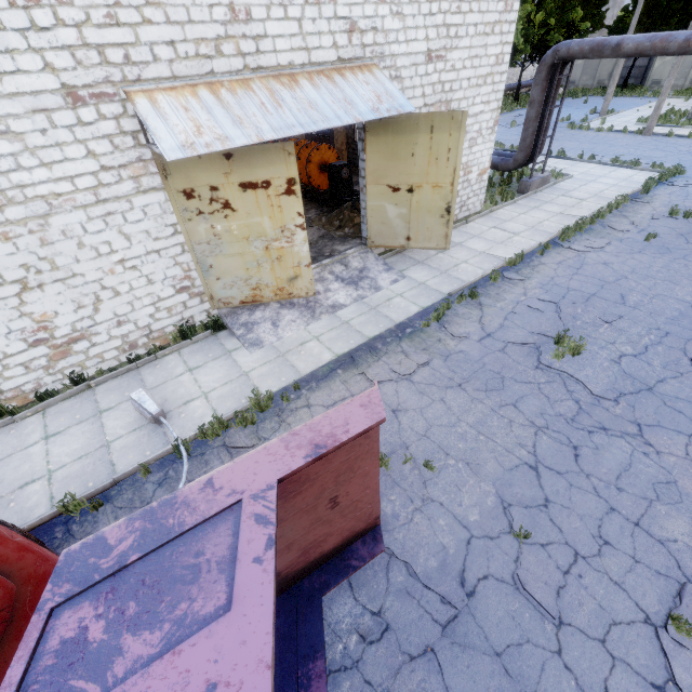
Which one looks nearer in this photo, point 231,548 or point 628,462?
point 231,548

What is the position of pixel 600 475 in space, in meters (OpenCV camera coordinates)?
(4.22, 2.14, 5.73)

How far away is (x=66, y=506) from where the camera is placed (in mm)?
5762

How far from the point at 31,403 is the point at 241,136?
7548mm

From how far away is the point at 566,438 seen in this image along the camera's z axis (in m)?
6.29

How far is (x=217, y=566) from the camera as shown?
7.43 ft

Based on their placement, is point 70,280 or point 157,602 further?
point 70,280

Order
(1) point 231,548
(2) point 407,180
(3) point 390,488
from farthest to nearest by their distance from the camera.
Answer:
(2) point 407,180
(3) point 390,488
(1) point 231,548

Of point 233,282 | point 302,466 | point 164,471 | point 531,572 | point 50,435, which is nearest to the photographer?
point 302,466

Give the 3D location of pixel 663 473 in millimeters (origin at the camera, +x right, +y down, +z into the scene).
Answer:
(5213, 2087, 5684)

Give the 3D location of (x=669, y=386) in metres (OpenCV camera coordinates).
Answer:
(6.58, 0.82, 7.03)

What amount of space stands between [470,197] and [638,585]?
1340 centimetres

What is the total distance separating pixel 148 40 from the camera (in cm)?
629

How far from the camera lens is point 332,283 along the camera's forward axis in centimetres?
1066

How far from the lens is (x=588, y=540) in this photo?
5012mm

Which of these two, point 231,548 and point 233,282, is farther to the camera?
point 233,282

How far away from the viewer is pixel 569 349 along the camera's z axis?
7.78 m

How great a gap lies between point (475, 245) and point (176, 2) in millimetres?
10217

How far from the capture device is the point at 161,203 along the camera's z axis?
765cm

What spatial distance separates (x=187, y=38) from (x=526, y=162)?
1554cm

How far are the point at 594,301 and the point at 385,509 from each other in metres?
8.21

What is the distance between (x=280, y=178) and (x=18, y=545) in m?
7.45

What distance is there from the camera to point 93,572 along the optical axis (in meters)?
2.26
